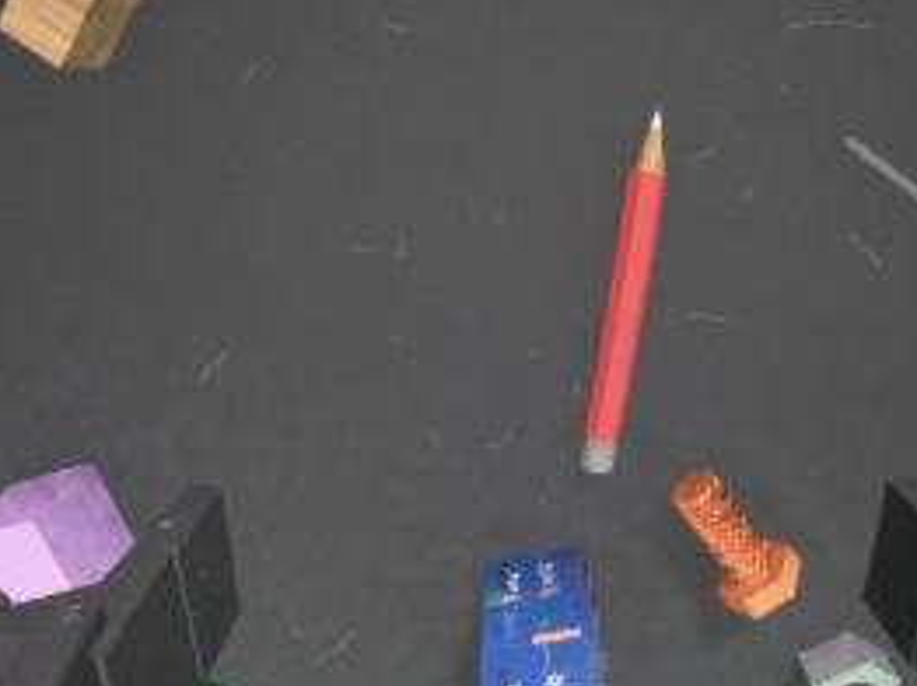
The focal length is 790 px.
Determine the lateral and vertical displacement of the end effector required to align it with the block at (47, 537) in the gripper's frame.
0.153 m left; 0.057 m down
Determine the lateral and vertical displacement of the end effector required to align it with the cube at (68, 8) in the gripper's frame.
0.130 m left; 0.101 m up
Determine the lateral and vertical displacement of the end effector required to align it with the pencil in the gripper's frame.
0.026 m right; 0.015 m up
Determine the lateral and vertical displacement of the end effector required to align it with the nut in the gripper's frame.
0.115 m right; 0.128 m down
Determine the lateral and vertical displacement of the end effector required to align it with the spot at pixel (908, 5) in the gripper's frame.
0.117 m right; 0.106 m up
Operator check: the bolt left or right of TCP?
Right
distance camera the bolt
0.233 m
